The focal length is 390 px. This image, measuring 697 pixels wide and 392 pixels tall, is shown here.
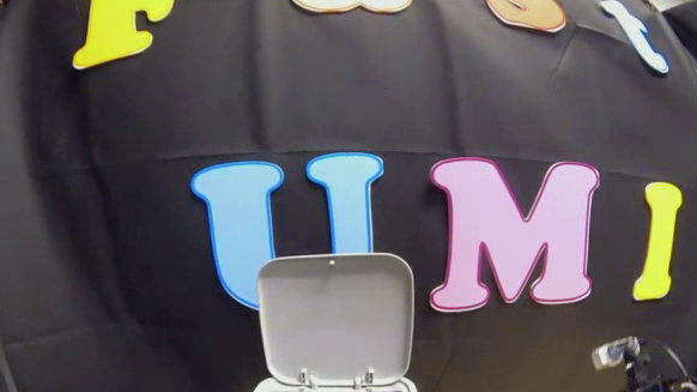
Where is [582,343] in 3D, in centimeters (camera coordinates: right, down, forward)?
(55.2, 32.4, 69.4)

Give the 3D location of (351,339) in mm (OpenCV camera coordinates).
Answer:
(8, 205, 457)

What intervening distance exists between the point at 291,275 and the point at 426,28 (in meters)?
0.593

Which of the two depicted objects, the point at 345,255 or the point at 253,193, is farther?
the point at 253,193

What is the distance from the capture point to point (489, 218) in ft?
2.195

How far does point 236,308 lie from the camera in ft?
2.130

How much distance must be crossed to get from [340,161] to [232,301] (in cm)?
34.6

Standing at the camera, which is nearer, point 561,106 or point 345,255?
point 345,255

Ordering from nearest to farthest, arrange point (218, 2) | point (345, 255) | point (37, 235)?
point (345, 255), point (37, 235), point (218, 2)

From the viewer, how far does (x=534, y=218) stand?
0.672 m

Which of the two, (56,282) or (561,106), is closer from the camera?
(56,282)

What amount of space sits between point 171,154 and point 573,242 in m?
0.787

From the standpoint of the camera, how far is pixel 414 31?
685mm

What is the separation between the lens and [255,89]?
661mm

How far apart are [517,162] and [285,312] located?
0.520 metres

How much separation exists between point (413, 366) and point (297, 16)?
2.658 ft

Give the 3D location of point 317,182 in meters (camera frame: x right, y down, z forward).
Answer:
(-0.051, -0.026, 0.658)

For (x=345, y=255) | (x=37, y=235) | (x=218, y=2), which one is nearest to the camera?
(x=345, y=255)

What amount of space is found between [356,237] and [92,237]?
50.6 cm

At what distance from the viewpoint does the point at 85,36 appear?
2.056 ft

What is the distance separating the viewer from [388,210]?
0.667 meters

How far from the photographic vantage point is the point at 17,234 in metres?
0.516

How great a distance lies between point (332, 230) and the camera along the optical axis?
2.162 ft
